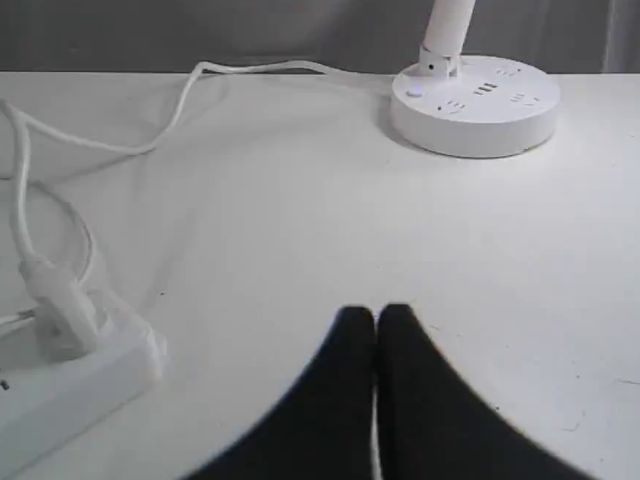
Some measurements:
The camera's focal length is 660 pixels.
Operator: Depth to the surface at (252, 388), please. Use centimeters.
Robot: I'd say 35.2 cm.
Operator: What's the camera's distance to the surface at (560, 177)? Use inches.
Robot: It's about 19.6 in away.
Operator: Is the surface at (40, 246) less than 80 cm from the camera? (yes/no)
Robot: Yes
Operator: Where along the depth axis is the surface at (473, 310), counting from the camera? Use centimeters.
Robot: It's about 38.7 cm away.
